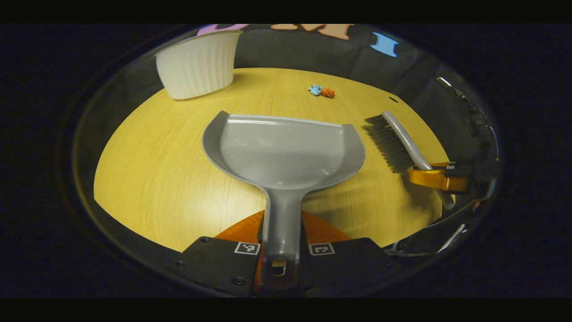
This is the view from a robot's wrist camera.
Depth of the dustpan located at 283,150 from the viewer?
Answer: Roughly 204 mm from the viewpoint.
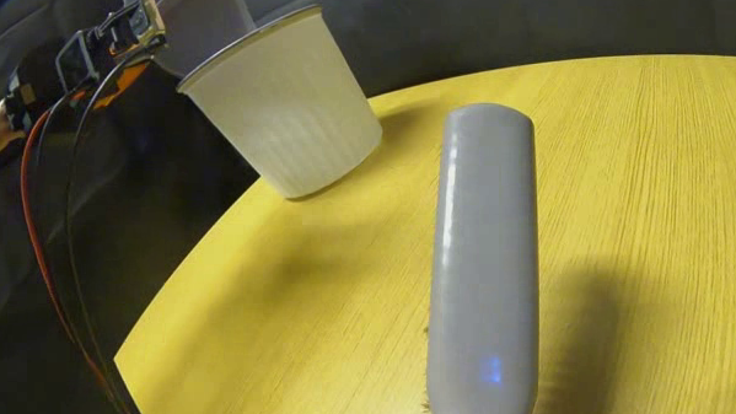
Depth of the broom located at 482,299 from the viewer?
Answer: Roughly 100 mm from the viewpoint.
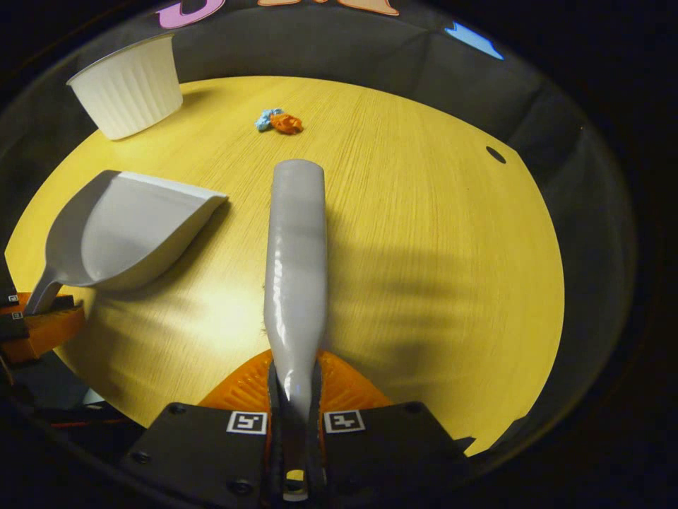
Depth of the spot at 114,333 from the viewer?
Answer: Roughly 112 mm from the viewpoint.
